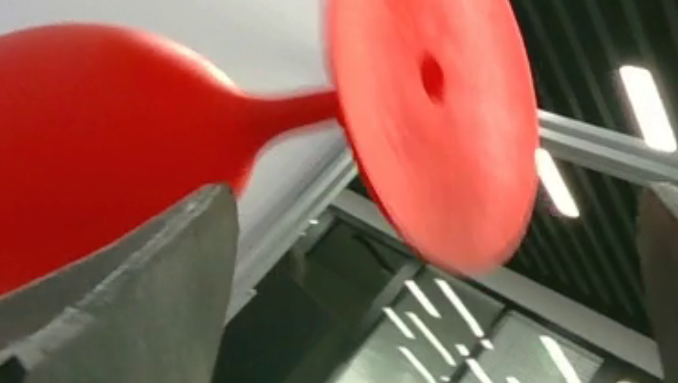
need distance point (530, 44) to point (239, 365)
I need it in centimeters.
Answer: 207 centimeters.
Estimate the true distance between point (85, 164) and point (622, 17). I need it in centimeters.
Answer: 243 centimeters.
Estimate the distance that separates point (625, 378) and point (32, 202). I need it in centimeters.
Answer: 433 centimeters.
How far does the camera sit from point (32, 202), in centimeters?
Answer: 20 centimeters.
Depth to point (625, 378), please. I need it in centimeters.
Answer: 411 centimeters.
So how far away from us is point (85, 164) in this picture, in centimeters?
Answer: 20 centimeters.
